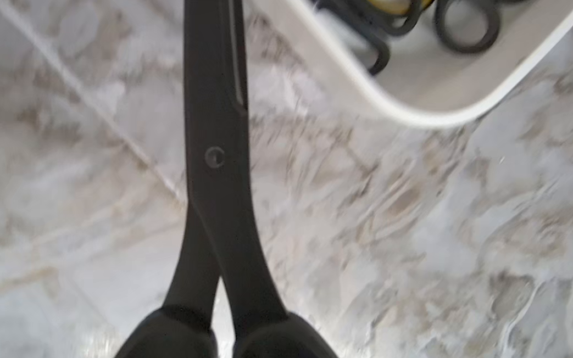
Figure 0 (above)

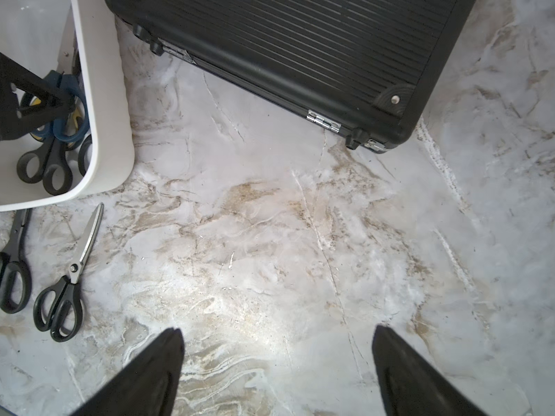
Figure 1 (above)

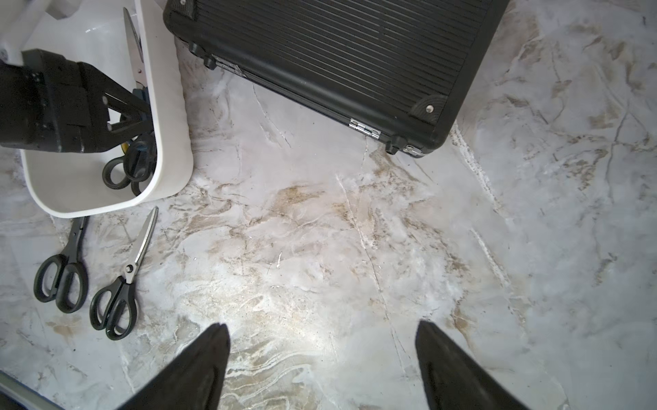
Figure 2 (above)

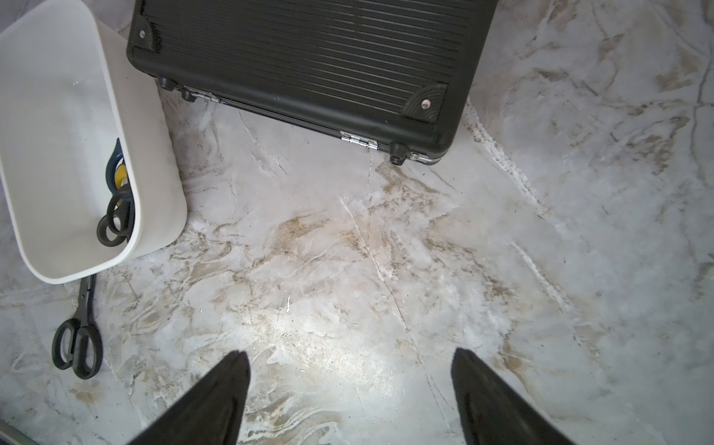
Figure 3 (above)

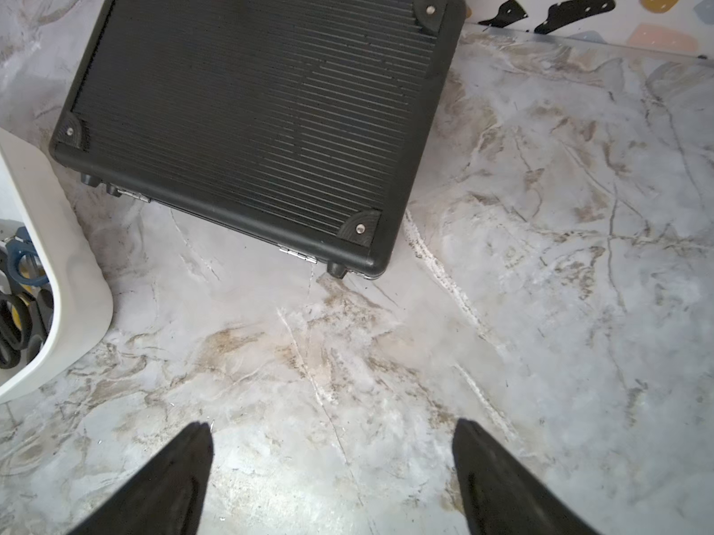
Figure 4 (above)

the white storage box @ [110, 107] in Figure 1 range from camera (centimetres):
23.2
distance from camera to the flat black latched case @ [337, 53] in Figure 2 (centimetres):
20.6
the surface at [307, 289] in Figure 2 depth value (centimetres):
27.7
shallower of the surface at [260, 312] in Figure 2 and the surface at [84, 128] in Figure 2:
surface at [84, 128] in Figure 2
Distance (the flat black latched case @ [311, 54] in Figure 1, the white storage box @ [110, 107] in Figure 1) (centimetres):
20.0
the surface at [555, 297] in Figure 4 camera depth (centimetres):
26.0
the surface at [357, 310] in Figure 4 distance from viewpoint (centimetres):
26.6
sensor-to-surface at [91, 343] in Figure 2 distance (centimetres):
31.7
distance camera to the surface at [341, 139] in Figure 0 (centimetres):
24.1
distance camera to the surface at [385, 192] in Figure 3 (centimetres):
23.9
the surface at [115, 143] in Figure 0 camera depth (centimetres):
20.5
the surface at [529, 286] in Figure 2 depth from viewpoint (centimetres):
24.6
